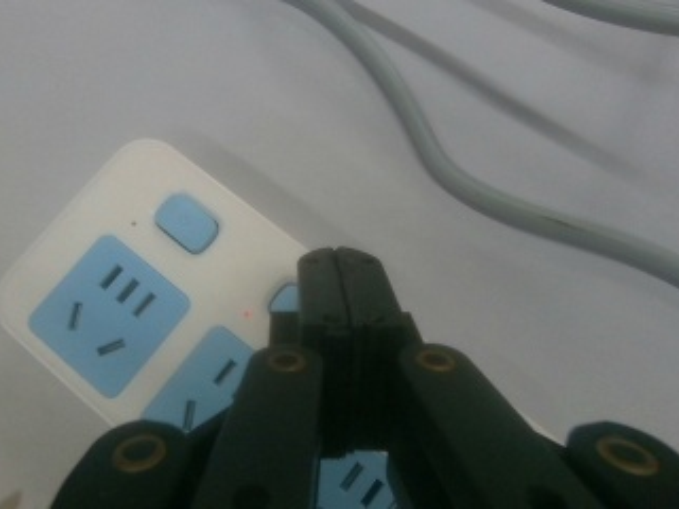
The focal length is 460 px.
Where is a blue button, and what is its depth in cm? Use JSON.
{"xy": [183, 217], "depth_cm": 13.2}
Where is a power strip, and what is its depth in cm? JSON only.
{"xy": [141, 293], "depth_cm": 12.8}
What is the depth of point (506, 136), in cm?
16.8
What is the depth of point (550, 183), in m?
0.164
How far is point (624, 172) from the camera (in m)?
0.165
